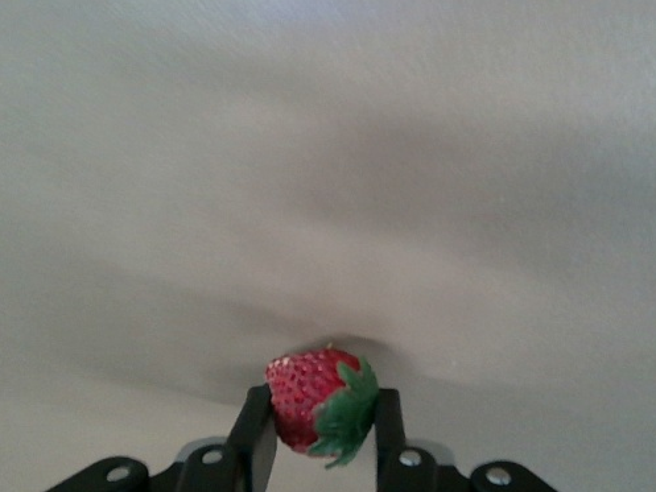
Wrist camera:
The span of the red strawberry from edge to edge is 2.9 cm.
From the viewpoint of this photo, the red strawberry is 14.2 cm away.
